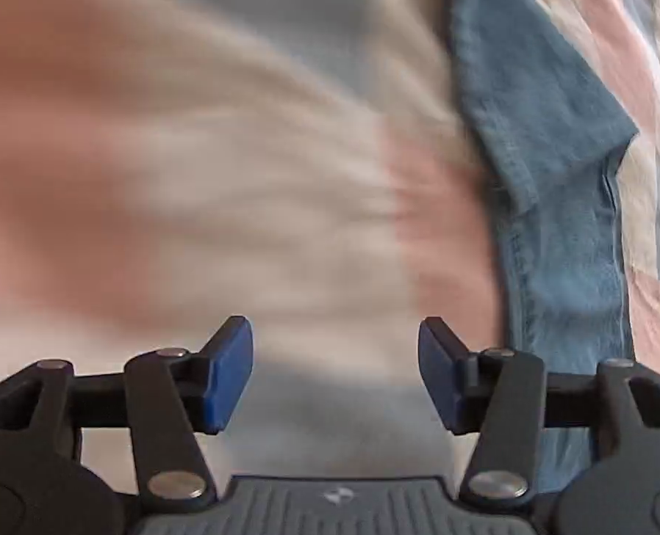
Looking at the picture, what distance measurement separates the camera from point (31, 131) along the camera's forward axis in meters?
0.13

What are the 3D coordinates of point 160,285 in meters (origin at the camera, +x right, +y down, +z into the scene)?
(-0.054, 0.007, 0.168)

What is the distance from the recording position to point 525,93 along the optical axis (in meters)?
0.26

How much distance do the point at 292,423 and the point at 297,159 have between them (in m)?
0.10

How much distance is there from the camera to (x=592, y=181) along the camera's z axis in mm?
317

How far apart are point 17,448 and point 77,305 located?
3.60 inches

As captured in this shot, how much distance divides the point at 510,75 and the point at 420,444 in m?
0.19

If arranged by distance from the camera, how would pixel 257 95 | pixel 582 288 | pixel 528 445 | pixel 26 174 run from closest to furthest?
pixel 528 445
pixel 26 174
pixel 257 95
pixel 582 288

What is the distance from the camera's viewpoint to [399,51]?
8.85 inches

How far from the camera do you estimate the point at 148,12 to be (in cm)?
14.8

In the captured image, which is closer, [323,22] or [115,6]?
[115,6]

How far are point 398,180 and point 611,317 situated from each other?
222mm

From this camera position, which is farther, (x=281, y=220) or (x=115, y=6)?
(x=281, y=220)

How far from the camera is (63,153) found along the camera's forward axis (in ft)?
0.46

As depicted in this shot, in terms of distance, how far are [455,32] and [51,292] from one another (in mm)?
210

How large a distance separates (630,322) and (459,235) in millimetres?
234

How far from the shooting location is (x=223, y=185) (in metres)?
0.18

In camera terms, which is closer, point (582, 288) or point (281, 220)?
point (281, 220)

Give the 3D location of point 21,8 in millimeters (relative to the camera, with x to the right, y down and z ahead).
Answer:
(-87, -69, 121)

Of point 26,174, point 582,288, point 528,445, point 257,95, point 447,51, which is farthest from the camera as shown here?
point 582,288

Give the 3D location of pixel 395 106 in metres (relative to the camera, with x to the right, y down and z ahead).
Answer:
(0.029, -0.070, 0.227)

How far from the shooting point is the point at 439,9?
0.785 feet

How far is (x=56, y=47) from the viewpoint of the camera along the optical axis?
13.2cm
